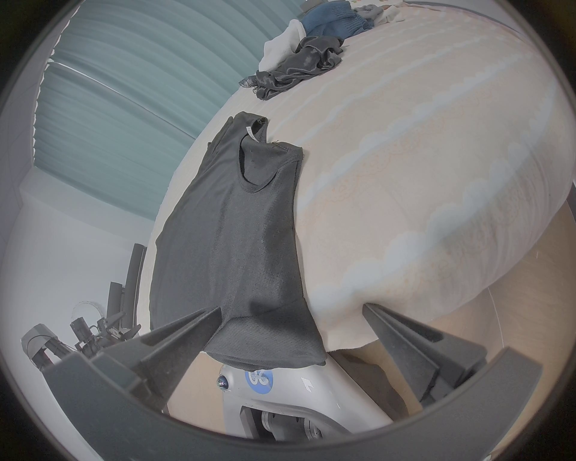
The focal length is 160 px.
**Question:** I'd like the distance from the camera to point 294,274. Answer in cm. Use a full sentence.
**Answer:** From the viewpoint of this photo, point 294,274 is 11.3 centimetres away.

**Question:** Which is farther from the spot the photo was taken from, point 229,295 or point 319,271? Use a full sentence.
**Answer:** Between point 229,295 and point 319,271, the object deeper in the scene is point 229,295.

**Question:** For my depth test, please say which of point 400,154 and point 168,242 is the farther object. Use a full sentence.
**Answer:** In this photo, of point 400,154 and point 168,242, the more distant one is point 168,242.

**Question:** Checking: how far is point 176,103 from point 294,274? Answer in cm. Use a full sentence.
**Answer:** As the crow flies, point 176,103 to point 294,274 is 184.0 centimetres.

